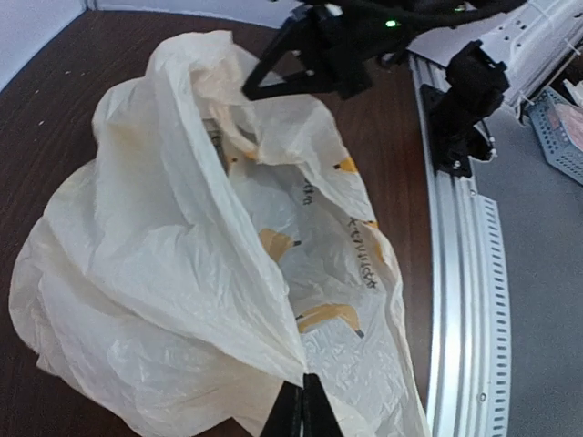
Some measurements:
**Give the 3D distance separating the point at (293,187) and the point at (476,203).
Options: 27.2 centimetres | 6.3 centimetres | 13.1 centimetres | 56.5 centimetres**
27.2 centimetres

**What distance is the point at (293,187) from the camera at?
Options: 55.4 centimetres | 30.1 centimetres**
30.1 centimetres

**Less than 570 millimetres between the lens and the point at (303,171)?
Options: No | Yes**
Yes

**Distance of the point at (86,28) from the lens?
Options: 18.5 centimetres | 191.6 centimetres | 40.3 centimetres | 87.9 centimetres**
40.3 centimetres

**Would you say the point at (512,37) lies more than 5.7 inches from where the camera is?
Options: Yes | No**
Yes

